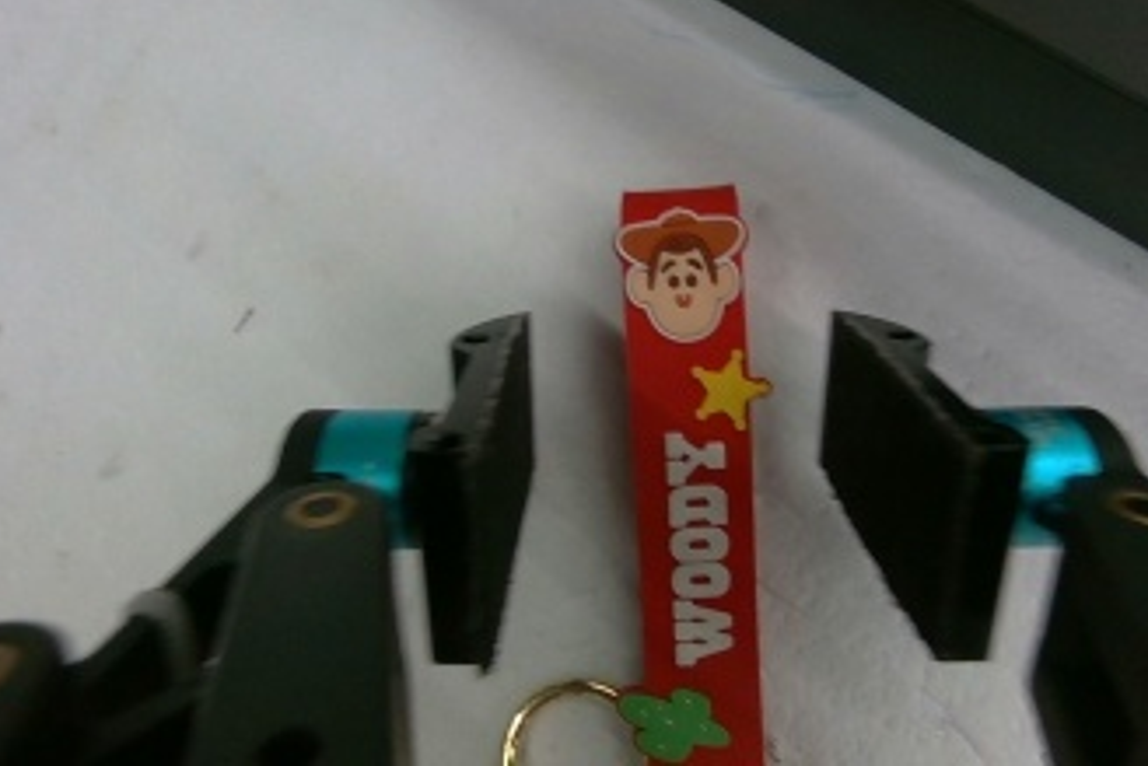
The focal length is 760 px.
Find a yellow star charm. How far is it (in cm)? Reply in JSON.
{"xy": [733, 389], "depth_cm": 10.1}
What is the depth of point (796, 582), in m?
0.112
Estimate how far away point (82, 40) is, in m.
0.131
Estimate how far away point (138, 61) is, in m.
0.129
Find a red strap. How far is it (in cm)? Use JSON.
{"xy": [680, 236], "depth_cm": 10.2}
